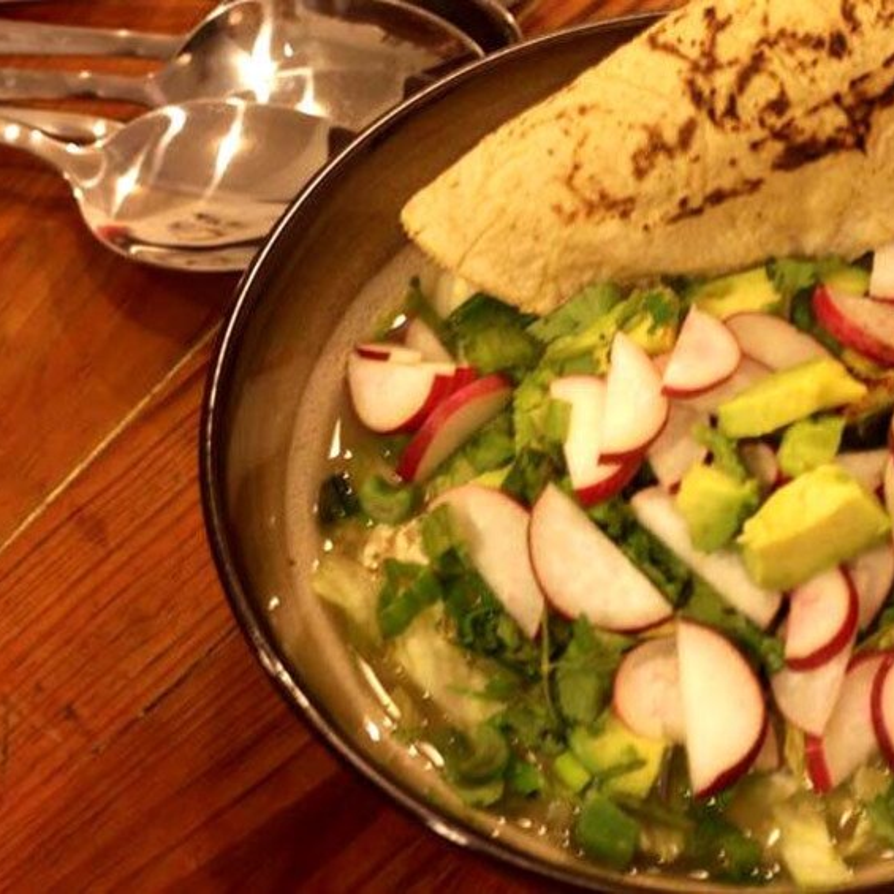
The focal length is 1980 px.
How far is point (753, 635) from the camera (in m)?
0.365
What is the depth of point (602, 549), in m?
0.369
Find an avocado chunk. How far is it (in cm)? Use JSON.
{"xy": [810, 527], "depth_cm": 35.2}
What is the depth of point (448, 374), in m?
0.395
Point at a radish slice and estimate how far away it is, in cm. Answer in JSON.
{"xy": [717, 709], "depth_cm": 35.3}
